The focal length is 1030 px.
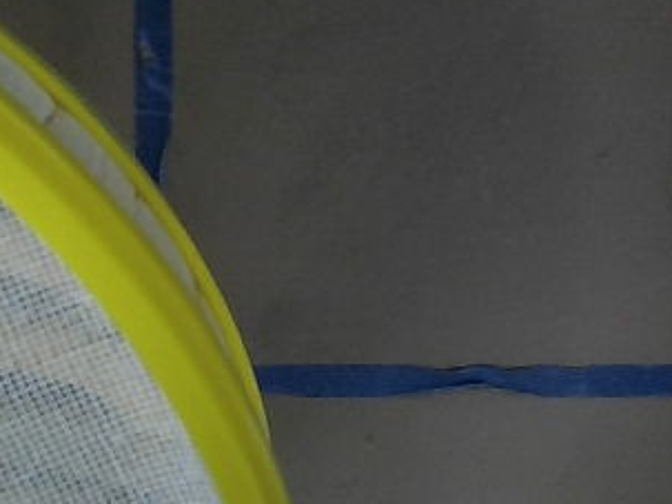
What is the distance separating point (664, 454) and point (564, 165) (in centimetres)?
9.3

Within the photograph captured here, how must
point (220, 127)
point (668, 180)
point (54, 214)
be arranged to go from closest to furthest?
1. point (54, 214)
2. point (220, 127)
3. point (668, 180)

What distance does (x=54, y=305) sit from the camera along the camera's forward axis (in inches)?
5.58

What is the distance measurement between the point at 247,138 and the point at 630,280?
116 mm

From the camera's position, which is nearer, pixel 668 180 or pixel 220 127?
pixel 220 127

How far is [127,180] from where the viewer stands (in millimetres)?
134

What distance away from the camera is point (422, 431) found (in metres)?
0.304

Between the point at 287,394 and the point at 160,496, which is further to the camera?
the point at 287,394

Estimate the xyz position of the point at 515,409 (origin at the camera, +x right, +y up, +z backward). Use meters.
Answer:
(0.052, -0.046, -0.307)

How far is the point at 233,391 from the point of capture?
126mm

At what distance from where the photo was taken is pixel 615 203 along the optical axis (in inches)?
11.75

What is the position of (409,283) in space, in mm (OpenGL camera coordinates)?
(20, -9, -295)

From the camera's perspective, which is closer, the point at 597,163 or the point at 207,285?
the point at 207,285

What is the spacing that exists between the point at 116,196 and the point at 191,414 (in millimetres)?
28

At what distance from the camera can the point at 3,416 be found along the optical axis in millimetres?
148

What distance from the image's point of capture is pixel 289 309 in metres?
0.291

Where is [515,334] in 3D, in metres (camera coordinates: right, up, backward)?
(0.051, -0.024, -0.302)

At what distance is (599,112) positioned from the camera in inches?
11.52

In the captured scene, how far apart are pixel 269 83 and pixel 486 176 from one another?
6.5cm

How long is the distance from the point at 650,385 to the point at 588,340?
0.024 metres

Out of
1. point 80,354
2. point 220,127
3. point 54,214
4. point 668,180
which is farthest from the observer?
point 668,180

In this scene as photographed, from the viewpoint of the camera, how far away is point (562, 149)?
29.3 cm

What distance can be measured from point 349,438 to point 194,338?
7.32 inches
